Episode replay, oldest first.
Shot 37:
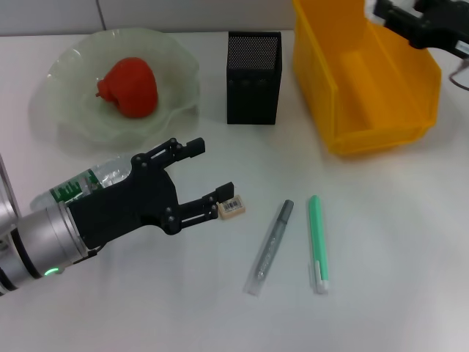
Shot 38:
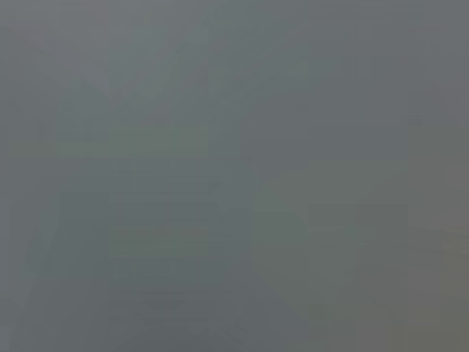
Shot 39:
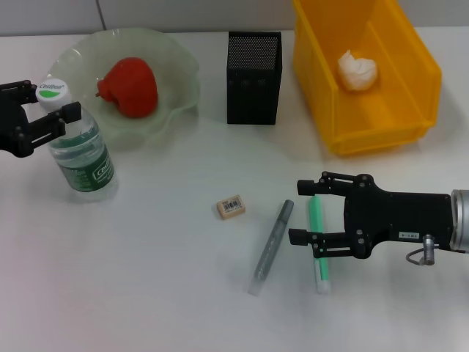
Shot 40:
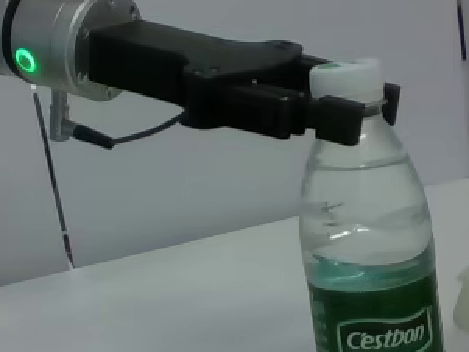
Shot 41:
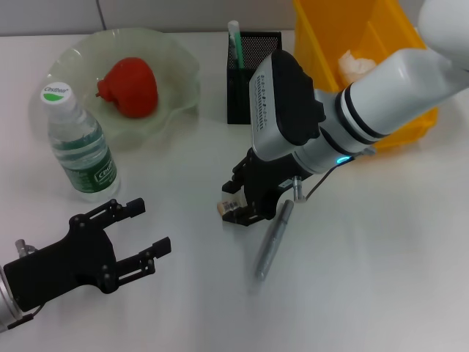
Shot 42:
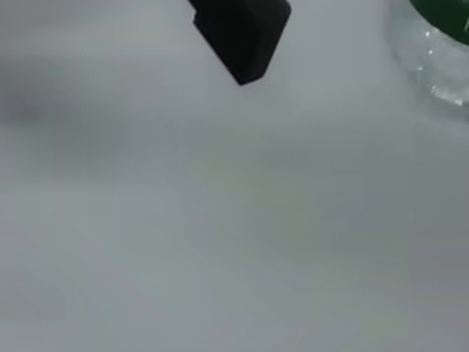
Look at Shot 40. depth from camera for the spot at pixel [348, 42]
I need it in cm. 89.9
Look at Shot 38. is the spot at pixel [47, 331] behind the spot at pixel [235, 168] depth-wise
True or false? True.
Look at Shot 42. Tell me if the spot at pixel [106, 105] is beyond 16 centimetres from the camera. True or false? True.
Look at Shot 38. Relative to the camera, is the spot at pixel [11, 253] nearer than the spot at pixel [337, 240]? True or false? False.
